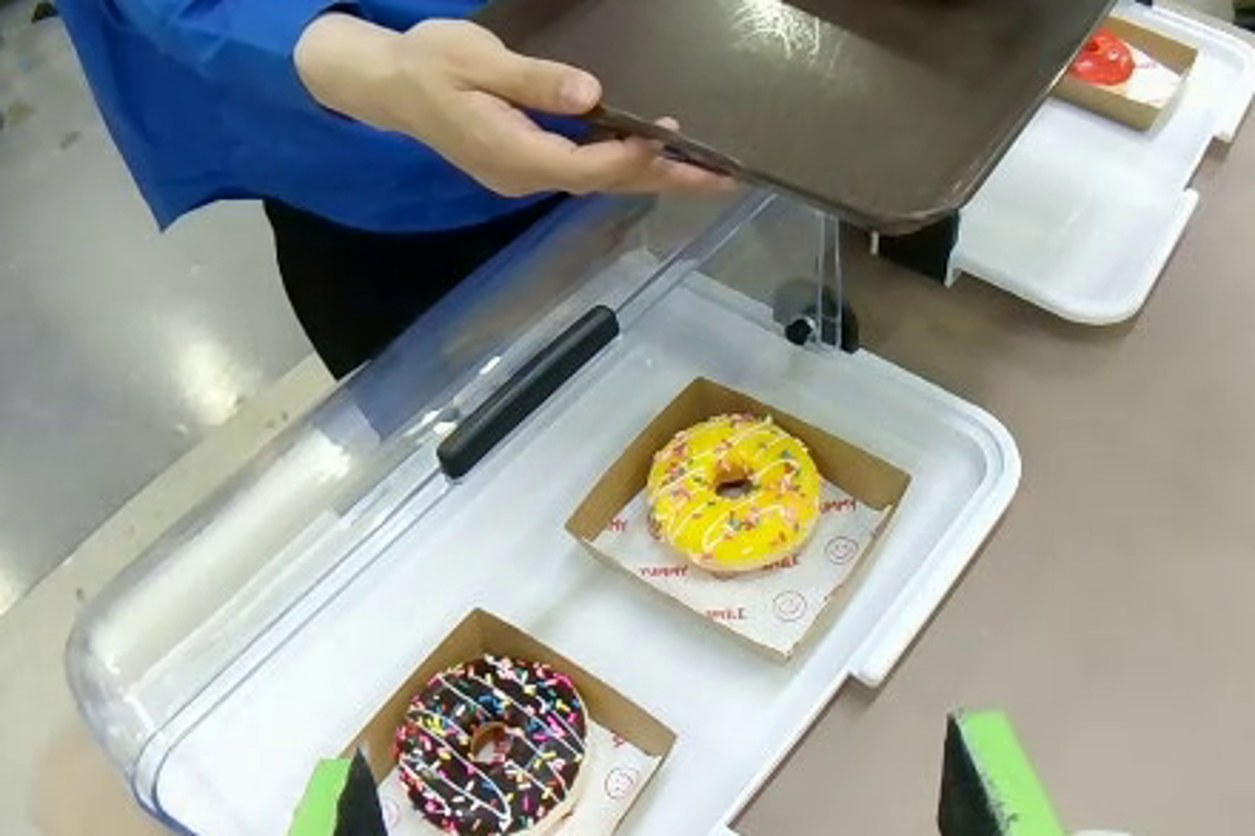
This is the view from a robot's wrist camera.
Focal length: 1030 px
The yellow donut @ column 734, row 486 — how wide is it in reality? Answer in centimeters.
Roughly 9.1 centimeters
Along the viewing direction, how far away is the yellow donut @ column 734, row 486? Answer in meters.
Roughly 0.557 meters
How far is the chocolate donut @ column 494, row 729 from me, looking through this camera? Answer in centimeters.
Roughly 46.6 centimeters
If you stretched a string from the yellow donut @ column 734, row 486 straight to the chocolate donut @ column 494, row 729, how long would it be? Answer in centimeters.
Roughly 18.6 centimeters
